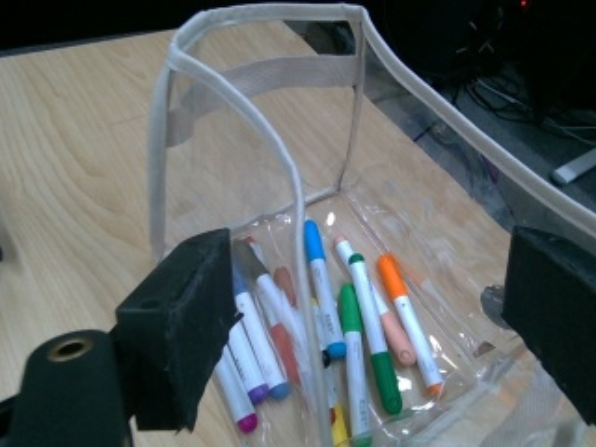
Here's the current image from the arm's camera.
1. How far away does the point at 302,142 sit from the point where this was shot?
[1] 0.482 m
[2] 0.763 m
[1] 0.482 m
2. Estimate the distance from the camera to the point at 0,146.
[1] 0.419 m
[2] 0.604 m
[1] 0.419 m
3. depth from camera for the point at 56,259
[1] 3.140 m
[2] 1.519 m
[3] 0.735 m
[4] 0.356 m
[4] 0.356 m
4. How much distance separates the camera from the point at 522,384?
[1] 0.708 m
[2] 0.339 m
[3] 0.162 m
[2] 0.339 m
5. Need the farther of the point at 88,94 and the point at 457,69 from the camera.
[1] the point at 88,94
[2] the point at 457,69
[2] the point at 457,69
